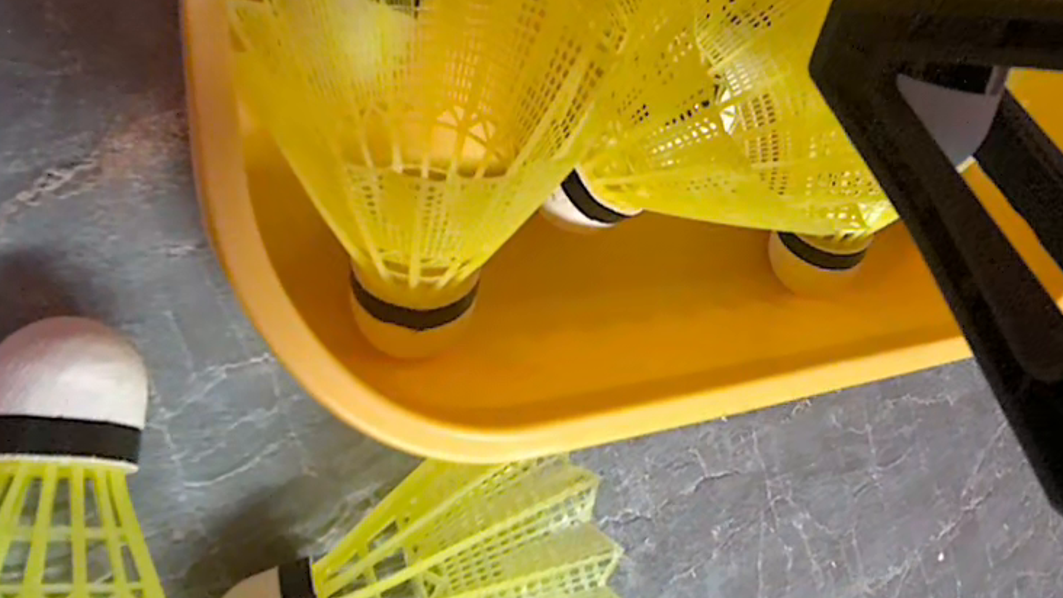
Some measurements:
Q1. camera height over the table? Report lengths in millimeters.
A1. around 212mm

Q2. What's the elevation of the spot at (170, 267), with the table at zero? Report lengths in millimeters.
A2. around 0mm

